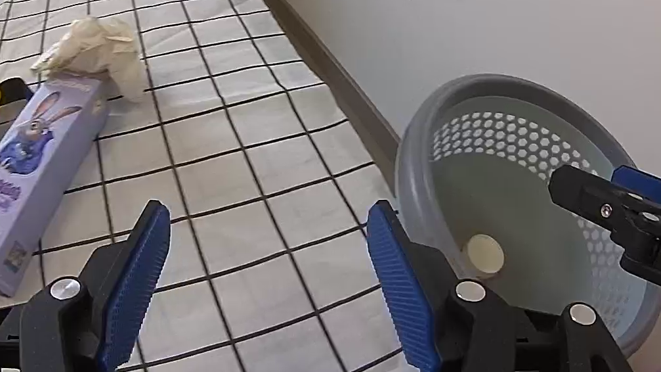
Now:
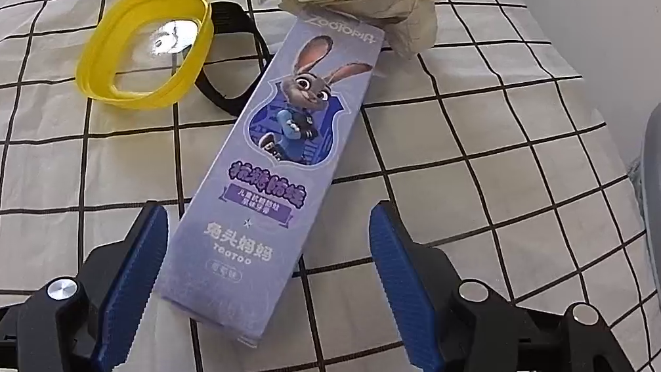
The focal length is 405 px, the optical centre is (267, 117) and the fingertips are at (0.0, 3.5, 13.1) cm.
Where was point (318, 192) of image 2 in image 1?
[27, 190]
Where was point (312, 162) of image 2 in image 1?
[28, 172]
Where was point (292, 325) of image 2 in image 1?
[30, 285]
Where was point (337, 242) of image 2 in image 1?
[62, 232]
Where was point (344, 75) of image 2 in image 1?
[60, 116]
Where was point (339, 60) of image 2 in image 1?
[60, 106]
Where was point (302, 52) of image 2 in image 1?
[40, 105]
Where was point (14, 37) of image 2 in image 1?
out of view
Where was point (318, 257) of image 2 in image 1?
[50, 242]
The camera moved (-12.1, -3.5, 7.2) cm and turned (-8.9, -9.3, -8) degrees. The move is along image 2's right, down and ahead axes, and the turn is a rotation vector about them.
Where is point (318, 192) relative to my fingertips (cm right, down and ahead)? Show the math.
Match in image 1: (27, 190)
Lens distortion: too large to triangulate
Estimated depth ≈ 14.3 cm
Right of the camera = (x − centre x) × depth ÷ focal length = (318 − 267) × 14.3 ÷ 405 = 1.8 cm
Down from the camera = (y − centre y) × depth ÷ focal length = (192 − 117) × 14.3 ÷ 405 = 2.6 cm
From the fingertips = (right, down, depth) − fingertips = (1.8, 2.6, 14.3) − (0.0, 3.5, 13.1) = (1.8, -0.9, 1.2) cm
Would the fingertips close on that exact spot? maybe
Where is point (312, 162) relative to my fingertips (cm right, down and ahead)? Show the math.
Match in image 1: (28, 172)
Lens distortion: too large to triangulate
Estimated depth ≈ 15.0 cm
Right of the camera = (x − centre x) × depth ÷ focal length = (312 − 267) × 15.0 ÷ 405 = 1.7 cm
Down from the camera = (y − centre y) × depth ÷ focal length = (162 − 117) × 15.0 ÷ 405 = 1.7 cm
From the fingertips = (right, down, depth) − fingertips = (1.7, 1.7, 15.0) − (0.0, 3.5, 13.1) = (1.7, -1.8, 1.9) cm
Would the fingertips close on that exact spot? no
